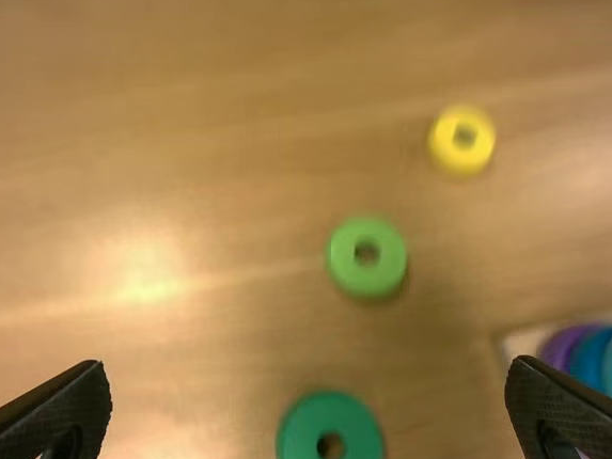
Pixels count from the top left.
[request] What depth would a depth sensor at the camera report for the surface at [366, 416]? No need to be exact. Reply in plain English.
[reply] 22 cm.
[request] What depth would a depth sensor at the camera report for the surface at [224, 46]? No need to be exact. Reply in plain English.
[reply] Depth: 34 cm.
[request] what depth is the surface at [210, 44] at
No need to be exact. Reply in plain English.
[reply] The depth is 34 cm.
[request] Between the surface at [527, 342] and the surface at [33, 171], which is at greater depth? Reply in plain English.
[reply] The surface at [33, 171] is deeper.
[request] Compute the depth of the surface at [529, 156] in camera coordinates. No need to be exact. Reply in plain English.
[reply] About 31 cm from the camera.
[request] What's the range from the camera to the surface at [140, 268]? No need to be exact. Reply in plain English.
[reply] 26 cm from the camera.
